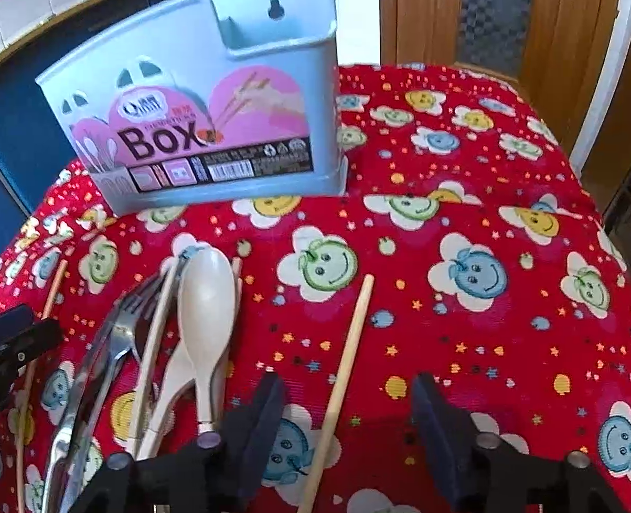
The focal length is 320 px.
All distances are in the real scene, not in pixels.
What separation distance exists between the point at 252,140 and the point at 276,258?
0.214 feet

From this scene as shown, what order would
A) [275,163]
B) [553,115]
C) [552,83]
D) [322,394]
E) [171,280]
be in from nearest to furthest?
1. [322,394]
2. [171,280]
3. [275,163]
4. [552,83]
5. [553,115]

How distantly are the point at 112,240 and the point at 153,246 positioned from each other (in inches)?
1.54

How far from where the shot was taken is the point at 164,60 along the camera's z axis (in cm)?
12.3

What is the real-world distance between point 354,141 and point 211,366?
0.20 m

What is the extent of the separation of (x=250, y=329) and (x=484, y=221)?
0.421 feet

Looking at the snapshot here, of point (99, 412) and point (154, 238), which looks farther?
point (154, 238)

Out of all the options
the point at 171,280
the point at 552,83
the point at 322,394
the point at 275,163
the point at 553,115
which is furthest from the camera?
the point at 553,115

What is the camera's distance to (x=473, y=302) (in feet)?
0.43

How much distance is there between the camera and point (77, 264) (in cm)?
18.3

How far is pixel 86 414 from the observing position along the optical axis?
4.73 inches

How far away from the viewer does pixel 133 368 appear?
13.7 cm

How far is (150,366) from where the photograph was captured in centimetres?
12.3

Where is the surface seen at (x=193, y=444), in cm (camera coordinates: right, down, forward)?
(-3.3, 4.7, 6.9)

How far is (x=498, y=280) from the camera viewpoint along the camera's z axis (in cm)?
13.5

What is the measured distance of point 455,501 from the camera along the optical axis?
0.05m

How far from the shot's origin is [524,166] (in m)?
0.20

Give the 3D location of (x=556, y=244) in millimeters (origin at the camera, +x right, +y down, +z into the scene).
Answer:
(130, -11, 140)

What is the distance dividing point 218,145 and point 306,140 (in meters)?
0.05

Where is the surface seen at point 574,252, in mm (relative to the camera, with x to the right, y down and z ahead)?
(143, -7, 137)

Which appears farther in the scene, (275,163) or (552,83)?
(552,83)

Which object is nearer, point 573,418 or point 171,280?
point 573,418

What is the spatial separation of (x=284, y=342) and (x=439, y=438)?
0.261ft
